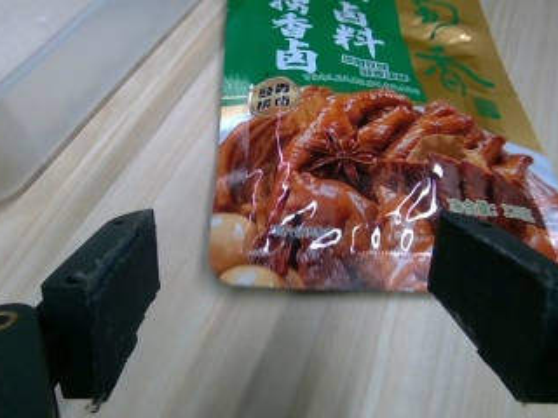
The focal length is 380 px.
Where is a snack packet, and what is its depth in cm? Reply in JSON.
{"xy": [377, 136], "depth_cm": 17.2}
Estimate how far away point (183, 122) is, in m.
0.18
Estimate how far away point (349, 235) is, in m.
0.15
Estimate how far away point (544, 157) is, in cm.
18.6
